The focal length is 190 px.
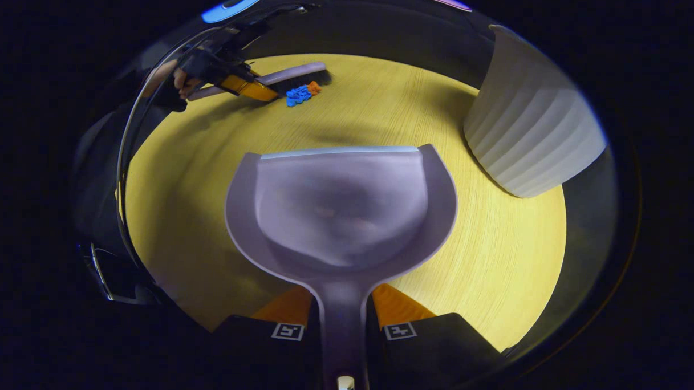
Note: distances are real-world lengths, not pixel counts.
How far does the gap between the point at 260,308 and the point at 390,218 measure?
0.533ft

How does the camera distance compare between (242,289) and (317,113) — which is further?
(317,113)

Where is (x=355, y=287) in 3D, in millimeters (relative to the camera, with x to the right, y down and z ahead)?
(6, 67, 103)

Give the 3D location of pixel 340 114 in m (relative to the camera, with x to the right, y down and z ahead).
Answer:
(-0.009, -0.127, 0.230)

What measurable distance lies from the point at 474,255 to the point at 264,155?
0.829 feet

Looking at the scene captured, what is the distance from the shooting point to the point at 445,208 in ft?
0.41

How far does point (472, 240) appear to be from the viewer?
157mm

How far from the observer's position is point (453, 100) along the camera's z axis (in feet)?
0.85

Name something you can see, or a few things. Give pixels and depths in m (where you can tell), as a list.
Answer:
- white ribbed plastic garbage bin [532,135]
- pale purple plastic dustpan [341,207]: 0.156 m

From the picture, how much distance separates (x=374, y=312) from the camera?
80mm

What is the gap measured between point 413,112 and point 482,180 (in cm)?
14.6

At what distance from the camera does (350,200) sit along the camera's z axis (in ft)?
0.52

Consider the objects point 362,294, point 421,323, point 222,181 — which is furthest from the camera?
point 222,181

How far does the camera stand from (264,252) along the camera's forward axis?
124 millimetres

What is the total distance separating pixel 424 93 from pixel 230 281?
16.71 inches

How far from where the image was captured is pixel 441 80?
0.29 metres

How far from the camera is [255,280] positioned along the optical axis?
14.5cm

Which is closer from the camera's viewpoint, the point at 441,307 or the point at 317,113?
the point at 441,307
